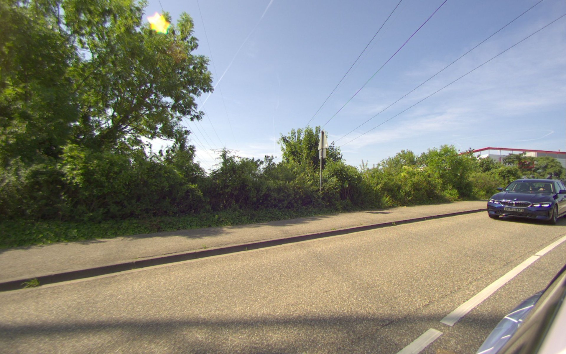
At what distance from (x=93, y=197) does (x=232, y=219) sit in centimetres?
336

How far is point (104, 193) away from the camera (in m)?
6.62

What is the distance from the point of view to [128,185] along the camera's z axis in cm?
731

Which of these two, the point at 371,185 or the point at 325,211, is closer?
the point at 325,211

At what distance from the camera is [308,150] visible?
870 inches

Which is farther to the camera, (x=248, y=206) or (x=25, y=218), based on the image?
(x=248, y=206)

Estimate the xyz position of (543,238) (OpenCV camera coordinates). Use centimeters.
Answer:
(639, 150, 707)

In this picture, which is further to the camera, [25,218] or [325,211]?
[325,211]

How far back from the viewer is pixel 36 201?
644 centimetres

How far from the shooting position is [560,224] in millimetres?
9413

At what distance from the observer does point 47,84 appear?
7.80 metres

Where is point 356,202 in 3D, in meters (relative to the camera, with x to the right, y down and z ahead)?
(3.28, 1.17, 12.48)

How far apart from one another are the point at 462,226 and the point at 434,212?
2.63 metres

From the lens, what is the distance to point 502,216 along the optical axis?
35.2 feet

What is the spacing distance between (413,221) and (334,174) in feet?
11.6

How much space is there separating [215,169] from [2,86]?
5.81 meters

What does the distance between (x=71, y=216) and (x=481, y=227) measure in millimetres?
10719

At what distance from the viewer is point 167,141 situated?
42.2 ft

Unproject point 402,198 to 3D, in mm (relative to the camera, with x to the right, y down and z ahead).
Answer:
(5955, 1176, 14138)

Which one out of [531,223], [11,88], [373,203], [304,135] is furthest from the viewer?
[304,135]

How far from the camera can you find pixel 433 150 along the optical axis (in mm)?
19419

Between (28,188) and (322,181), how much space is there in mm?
8707

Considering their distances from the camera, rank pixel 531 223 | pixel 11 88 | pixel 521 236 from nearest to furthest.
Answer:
pixel 521 236
pixel 11 88
pixel 531 223
